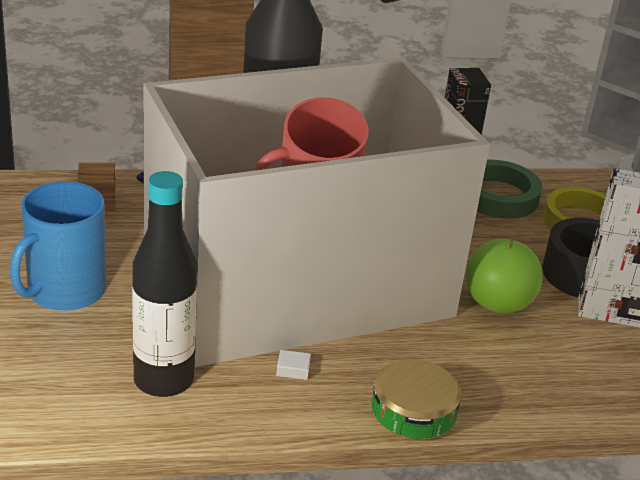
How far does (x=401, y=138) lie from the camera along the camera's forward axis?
1.302 meters

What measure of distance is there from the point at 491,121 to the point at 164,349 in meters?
2.193

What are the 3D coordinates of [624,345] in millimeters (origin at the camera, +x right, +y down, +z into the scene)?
(332, 115, 1241)

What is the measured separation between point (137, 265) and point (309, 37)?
0.370 m

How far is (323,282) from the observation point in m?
1.153

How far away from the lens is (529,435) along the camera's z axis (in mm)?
1111

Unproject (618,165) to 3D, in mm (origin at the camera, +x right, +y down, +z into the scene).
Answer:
(394, -98, 1500)

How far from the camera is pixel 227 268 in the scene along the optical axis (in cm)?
109.5

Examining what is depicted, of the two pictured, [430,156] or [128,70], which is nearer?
[430,156]

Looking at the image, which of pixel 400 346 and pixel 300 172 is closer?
pixel 300 172

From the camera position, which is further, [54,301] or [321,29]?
[321,29]

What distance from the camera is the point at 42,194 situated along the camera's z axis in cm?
120.7

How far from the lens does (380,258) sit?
1164 mm

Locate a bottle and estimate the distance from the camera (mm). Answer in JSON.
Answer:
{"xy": [164, 295], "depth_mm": 1041}

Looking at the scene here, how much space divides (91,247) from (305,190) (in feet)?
0.826

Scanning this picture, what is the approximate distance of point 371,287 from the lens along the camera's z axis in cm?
118.3

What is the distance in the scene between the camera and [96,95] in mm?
3064

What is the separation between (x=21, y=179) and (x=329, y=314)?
1.539 ft
